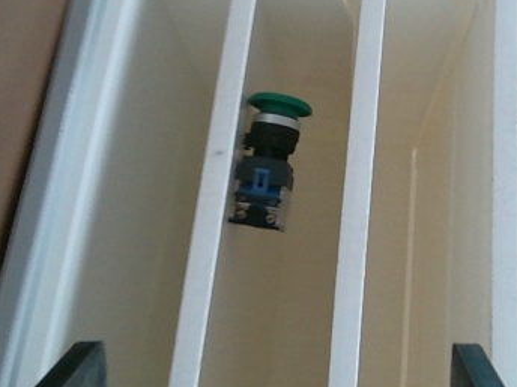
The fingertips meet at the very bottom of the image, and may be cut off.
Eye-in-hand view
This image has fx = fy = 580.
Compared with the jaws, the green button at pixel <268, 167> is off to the left.
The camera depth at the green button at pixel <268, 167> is 33 cm.
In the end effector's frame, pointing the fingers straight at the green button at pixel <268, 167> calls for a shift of 2 cm to the left and 4 cm up.
